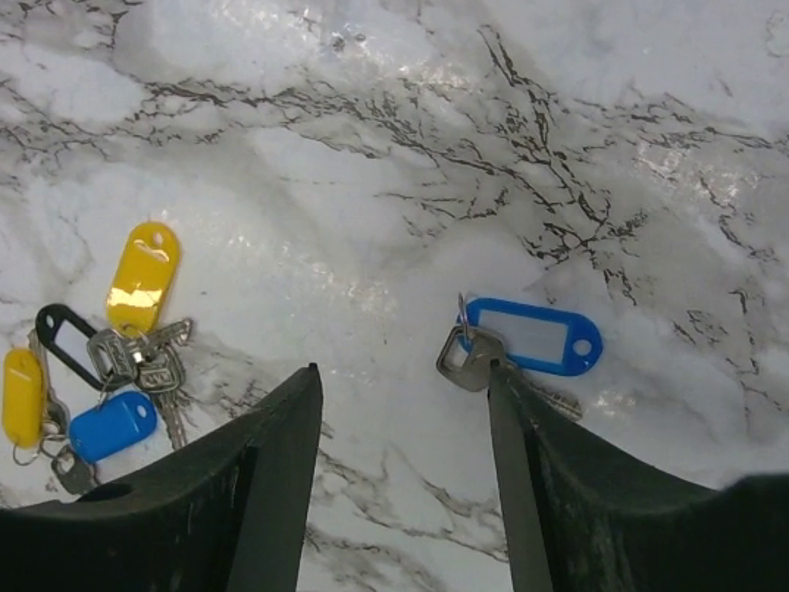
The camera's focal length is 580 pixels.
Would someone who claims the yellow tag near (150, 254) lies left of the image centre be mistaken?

no

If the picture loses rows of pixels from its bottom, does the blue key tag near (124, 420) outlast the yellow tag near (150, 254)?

no

